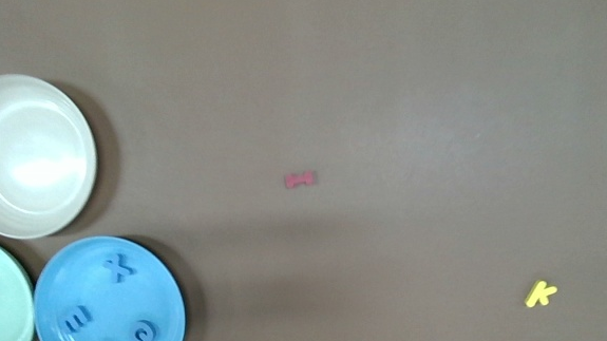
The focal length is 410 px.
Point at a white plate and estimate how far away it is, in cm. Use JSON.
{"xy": [39, 157], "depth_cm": 51.4}
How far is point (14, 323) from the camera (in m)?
0.54
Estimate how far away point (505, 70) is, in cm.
45.2
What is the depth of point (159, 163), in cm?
50.3
